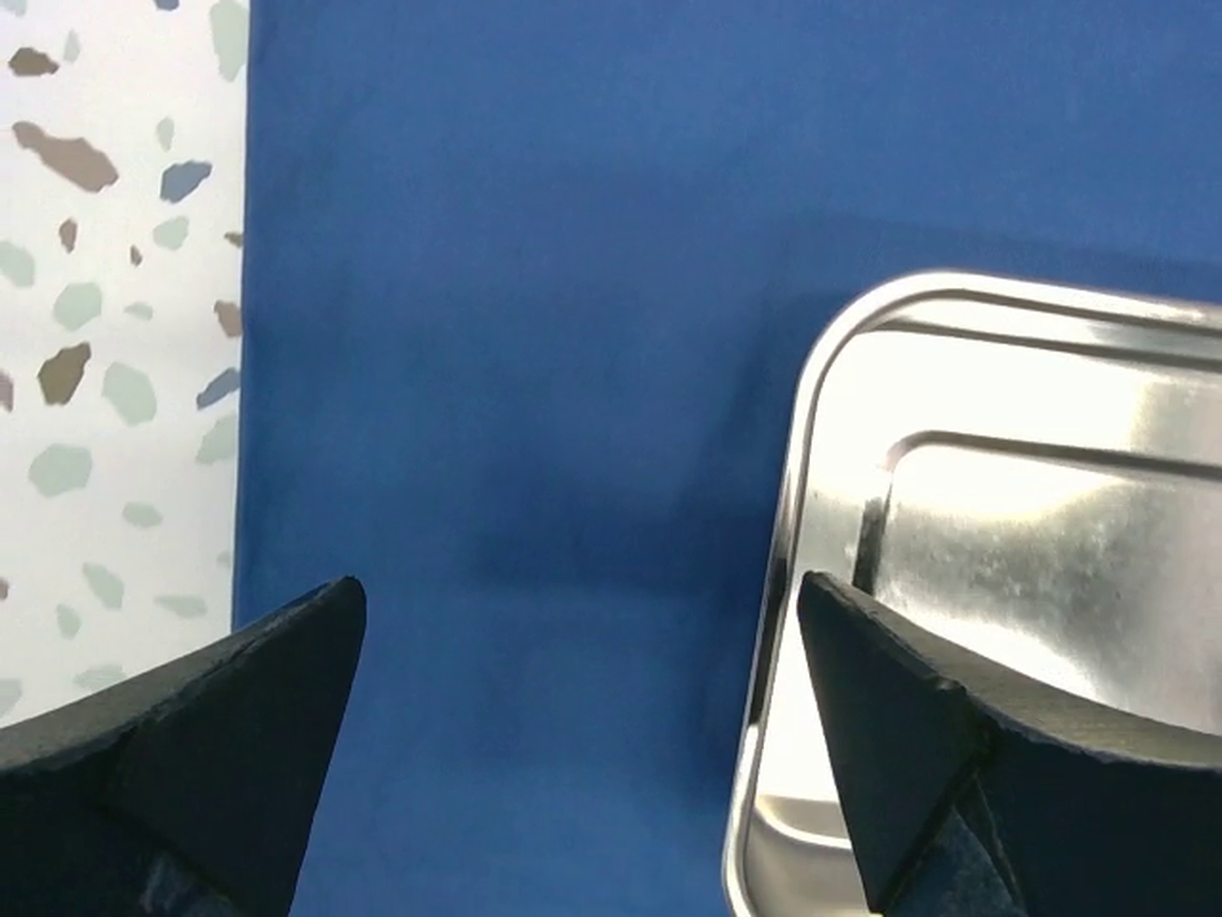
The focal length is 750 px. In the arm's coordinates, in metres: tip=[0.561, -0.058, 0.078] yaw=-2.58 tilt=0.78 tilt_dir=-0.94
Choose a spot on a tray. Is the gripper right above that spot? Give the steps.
Tray: at (1003, 459)
Spot straight below the gripper: (603, 543)
Error right in the image ≈ 0.106 m
Error up in the image ≈ 0.024 m
Image right, in the arm's axes = (cos(yaw), sin(yaw)) = (cos(-2.58), sin(-2.58)) = (-0.846, -0.533)
Image up, in the arm's axes = (-sin(yaw), cos(yaw)) = (0.533, -0.846)
Move = error right × image right + error up × image up = 0.106 × (-0.846, -0.533) + 0.024 × (0.533, -0.846) = (-0.077, -0.077) m
Target = tip + move = (0.561, -0.058) + (-0.077, -0.077) = (0.484, -0.135) m
Distance to move = √((-0.077)² + (-0.077)²) = 0.109 m
Lined up (within 0.02 m)? 0.109 ≥ 0.02, so no
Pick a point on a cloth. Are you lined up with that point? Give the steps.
Cloth: at (558, 237)
Spot straight below the gripper: (603, 543)
Error right in the image ≈ -0.012 m
Error up in the image ≈ 0.081 m
Image right, in the arm's axes = (cos(yaw), sin(yaw)) = (cos(-2.58), sin(-2.58)) = (-0.846, -0.533)
Image up, in the arm's axes = (-sin(yaw), cos(yaw)) = (0.533, -0.846)
Move = error right × image right + error up × image up = -0.012 × (-0.846, -0.533) + 0.081 × (0.533, -0.846) = (0.053, -0.062) m
Target = tip + move = (0.561, -0.058) + (0.053, -0.062) = (0.614, -0.120) m
Distance to move = √(0.053² + (-0.062)²) = 0.082 m
Lined up (within 0.02 m)? 0.082 ≥ 0.02, so no
